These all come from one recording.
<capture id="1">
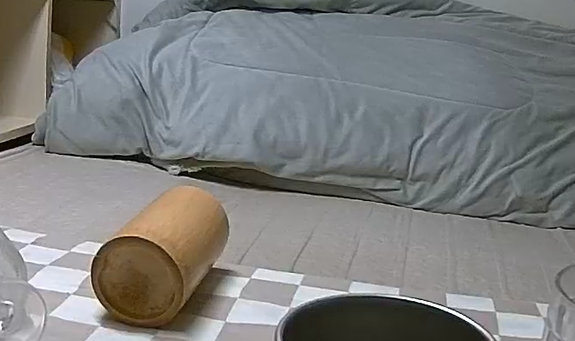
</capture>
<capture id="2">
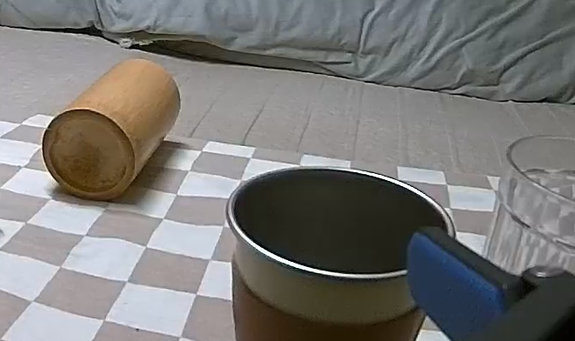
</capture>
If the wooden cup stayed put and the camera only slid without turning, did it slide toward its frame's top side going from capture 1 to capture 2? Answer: no
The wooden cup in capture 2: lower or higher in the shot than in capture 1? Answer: higher
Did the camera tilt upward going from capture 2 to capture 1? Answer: yes
